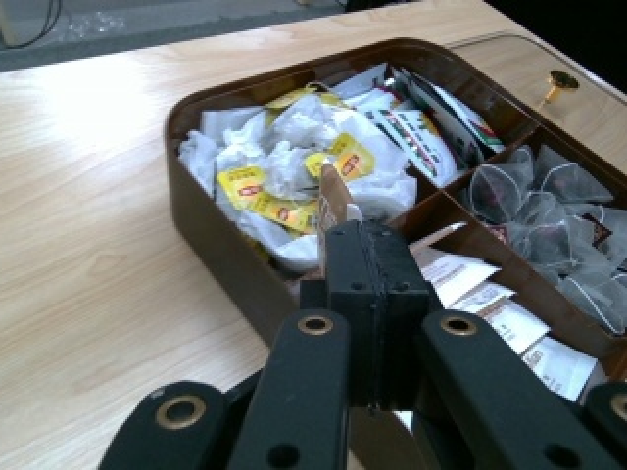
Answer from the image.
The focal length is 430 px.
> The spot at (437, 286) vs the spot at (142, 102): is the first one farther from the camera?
No.
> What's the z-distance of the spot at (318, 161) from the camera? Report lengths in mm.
The spot at (318, 161) has a depth from the camera of 248 mm.
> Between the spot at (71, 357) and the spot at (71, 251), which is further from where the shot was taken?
Between the spot at (71, 251) and the spot at (71, 357), the greater distance from the camera belongs to the spot at (71, 251).
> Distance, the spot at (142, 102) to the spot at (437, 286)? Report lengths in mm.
The segment joining the spot at (142, 102) and the spot at (437, 286) has a length of 255 mm.
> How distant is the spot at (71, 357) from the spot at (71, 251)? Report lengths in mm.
The distance from the spot at (71, 251) to the spot at (71, 357) is 63 mm.
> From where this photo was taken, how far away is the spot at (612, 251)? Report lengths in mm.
From the viewpoint of this photo, the spot at (612, 251) is 262 mm away.
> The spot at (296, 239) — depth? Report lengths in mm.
Along the camera's viewing axis, the spot at (296, 239) is 207 mm out.
